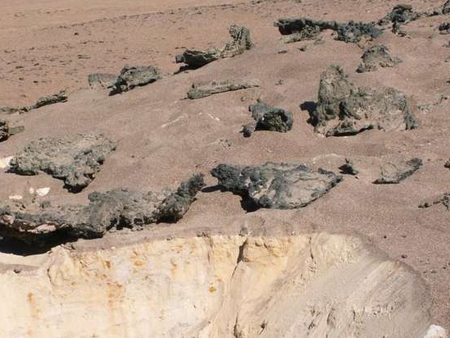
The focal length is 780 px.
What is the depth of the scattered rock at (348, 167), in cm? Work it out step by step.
Opposite edges: (339, 170), (358, 170)
Real size: about 18.0 cm
Size in pixels = 358 - 339 = 19 px
Distance from the camera = focal length * real size / size in pixels = 780 * 18.0 / 19 = 738.9 cm
